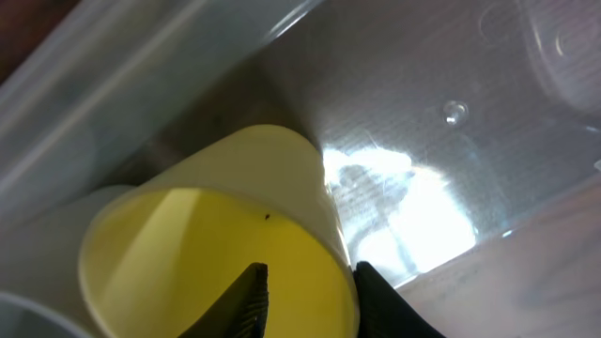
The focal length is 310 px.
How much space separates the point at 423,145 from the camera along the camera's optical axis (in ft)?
0.509

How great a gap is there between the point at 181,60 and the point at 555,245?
0.231 m

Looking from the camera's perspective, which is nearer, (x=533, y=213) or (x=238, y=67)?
(x=238, y=67)

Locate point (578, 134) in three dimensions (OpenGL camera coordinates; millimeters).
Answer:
(140, 18, -153)

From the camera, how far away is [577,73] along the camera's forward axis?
14.1 cm

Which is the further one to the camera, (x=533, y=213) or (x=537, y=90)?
(x=533, y=213)

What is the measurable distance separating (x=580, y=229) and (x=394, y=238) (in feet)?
0.356

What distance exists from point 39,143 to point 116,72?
0.059 metres

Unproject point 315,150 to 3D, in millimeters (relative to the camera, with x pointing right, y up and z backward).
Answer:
(6, 10, -154)

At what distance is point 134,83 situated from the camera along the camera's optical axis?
142mm

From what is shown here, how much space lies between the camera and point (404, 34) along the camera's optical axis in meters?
0.134

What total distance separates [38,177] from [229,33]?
0.427 ft

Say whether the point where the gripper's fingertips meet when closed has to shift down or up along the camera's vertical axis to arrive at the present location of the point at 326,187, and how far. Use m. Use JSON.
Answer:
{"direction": "up", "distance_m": 0.025}

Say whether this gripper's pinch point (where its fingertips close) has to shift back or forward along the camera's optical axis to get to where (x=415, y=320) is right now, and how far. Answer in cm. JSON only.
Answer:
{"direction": "back", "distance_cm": 3.5}

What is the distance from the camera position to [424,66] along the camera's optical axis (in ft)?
0.458

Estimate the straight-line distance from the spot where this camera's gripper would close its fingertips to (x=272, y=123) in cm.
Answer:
8.0

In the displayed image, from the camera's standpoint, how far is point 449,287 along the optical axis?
19.3 centimetres

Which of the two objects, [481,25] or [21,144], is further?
[21,144]

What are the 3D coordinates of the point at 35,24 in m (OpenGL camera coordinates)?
(-0.117, 0.063, -0.132)

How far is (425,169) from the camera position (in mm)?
160

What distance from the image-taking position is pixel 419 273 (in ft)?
0.618

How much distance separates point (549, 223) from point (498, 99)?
8.6 cm

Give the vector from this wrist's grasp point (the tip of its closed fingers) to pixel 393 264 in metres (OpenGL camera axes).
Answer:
(0.056, -0.024, -0.090)

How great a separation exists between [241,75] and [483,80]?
0.113 metres

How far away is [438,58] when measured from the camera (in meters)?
0.138
